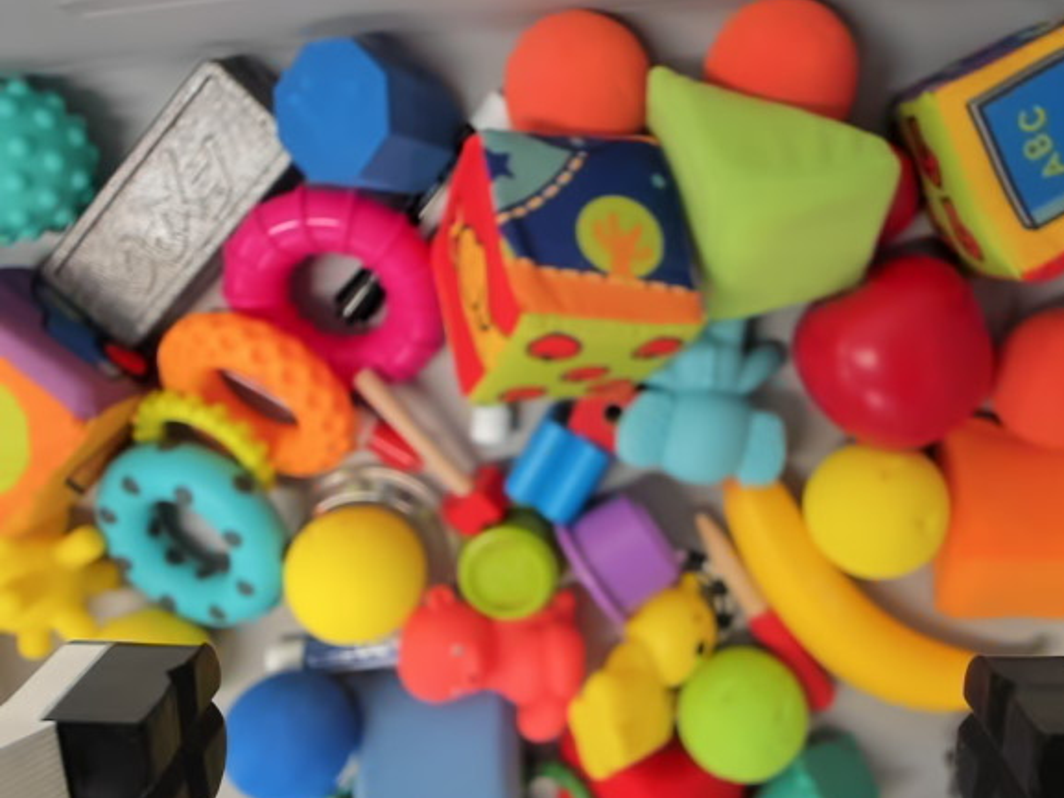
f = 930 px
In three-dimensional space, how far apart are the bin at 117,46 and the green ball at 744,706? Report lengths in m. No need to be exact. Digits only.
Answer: 0.38
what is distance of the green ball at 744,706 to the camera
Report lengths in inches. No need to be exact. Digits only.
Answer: 17
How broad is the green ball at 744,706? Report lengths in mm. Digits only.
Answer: 59
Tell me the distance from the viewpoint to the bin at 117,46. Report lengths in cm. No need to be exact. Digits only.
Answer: 38
